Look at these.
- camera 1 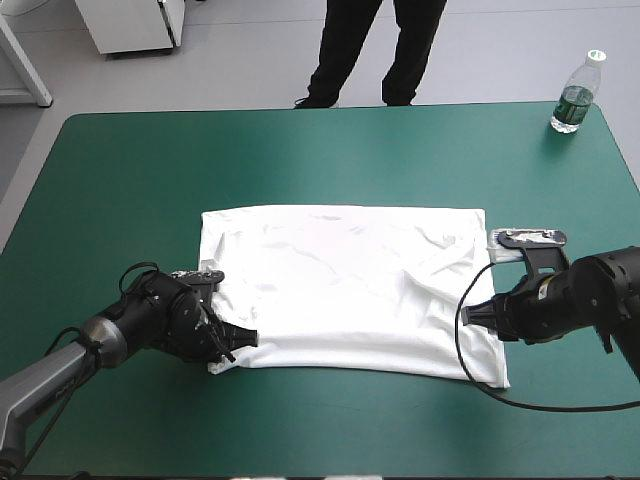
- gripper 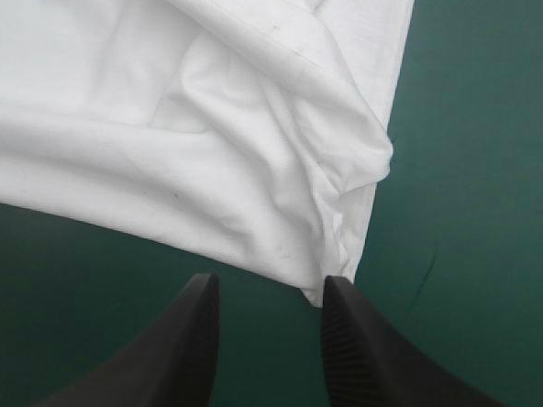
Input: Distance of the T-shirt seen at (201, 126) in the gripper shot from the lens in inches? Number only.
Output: 10
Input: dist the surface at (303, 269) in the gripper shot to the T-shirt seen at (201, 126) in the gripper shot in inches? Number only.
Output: 4
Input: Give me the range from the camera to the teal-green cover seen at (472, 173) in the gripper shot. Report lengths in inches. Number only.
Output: 10
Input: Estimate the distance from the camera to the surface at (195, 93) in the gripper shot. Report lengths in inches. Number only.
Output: 9
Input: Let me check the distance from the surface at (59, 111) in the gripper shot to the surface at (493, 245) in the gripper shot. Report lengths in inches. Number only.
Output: 10
